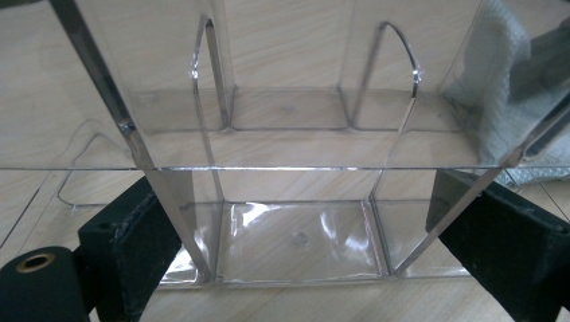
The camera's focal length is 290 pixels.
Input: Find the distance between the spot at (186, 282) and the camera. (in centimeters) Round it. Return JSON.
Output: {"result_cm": 13}
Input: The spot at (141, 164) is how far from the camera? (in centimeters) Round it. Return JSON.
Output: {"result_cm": 6}
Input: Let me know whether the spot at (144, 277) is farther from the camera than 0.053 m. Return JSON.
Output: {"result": true}
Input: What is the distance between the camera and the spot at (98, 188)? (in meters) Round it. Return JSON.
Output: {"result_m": 0.16}
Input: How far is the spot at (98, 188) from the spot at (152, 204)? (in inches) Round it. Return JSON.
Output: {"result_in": 5}
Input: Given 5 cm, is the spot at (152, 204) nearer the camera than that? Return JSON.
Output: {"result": false}
